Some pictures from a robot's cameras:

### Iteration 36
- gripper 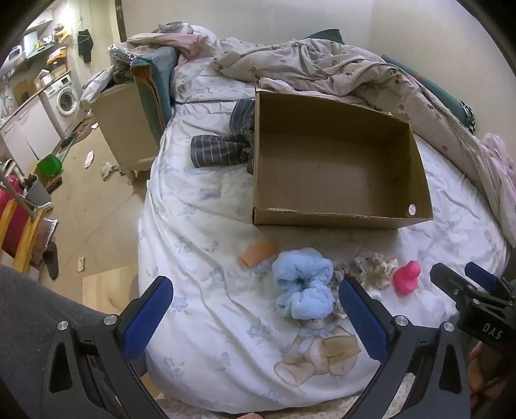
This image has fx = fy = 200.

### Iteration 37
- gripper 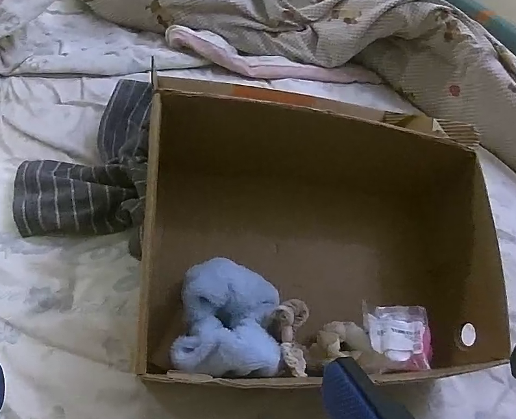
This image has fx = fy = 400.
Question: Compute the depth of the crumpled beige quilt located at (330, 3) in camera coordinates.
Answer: around 73.0 cm

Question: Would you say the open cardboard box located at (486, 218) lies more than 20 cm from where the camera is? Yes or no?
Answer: yes

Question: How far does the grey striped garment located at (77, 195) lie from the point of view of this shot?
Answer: around 33.9 cm

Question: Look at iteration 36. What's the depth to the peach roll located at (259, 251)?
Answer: around 27.4 cm

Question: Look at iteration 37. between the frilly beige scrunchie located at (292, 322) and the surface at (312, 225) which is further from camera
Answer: the surface at (312, 225)

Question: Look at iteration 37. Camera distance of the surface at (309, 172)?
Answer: around 35.9 cm

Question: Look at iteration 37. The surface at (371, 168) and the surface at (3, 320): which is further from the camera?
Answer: the surface at (371, 168)

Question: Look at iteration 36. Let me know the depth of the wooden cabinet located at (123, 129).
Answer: around 67.9 cm

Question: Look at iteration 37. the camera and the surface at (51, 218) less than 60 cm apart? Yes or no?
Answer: yes

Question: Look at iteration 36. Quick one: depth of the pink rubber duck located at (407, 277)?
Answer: around 23.0 cm

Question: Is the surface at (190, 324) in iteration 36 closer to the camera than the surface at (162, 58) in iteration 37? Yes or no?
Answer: yes

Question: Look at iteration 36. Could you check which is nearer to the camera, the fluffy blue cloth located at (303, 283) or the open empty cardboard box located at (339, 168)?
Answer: the fluffy blue cloth

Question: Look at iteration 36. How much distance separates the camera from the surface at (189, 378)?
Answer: around 17.4 cm

